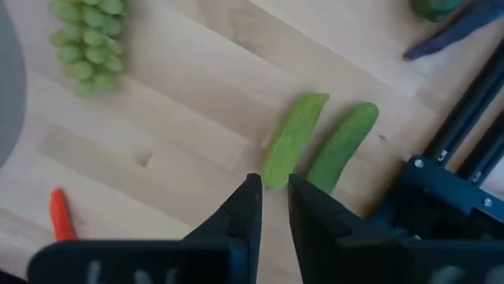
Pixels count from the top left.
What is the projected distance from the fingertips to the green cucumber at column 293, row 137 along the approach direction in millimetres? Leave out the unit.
169
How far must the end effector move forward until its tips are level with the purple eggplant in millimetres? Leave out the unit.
197
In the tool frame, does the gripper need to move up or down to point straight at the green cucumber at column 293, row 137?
down
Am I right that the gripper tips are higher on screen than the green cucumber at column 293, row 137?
no
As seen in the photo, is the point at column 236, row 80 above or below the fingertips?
above
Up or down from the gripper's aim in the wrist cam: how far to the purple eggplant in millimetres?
up 82
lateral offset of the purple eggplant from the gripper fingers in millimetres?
right 220
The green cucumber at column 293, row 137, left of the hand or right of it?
right
